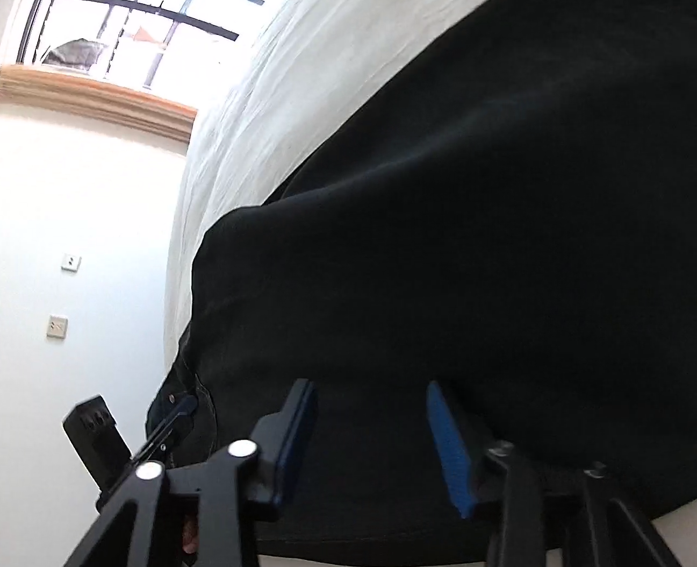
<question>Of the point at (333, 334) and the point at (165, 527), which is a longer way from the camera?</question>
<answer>The point at (333, 334), by depth.</answer>
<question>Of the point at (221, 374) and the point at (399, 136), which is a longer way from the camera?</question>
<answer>The point at (221, 374), by depth.</answer>
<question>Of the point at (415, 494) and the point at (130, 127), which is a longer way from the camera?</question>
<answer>The point at (130, 127), by depth.</answer>
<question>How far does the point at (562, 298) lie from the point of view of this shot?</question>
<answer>7.9 centimeters, roughly.</answer>
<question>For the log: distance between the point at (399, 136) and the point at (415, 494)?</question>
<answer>Around 14.9 centimeters.</answer>
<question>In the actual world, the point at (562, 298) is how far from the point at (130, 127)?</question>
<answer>Estimated: 264.0 centimeters.</answer>
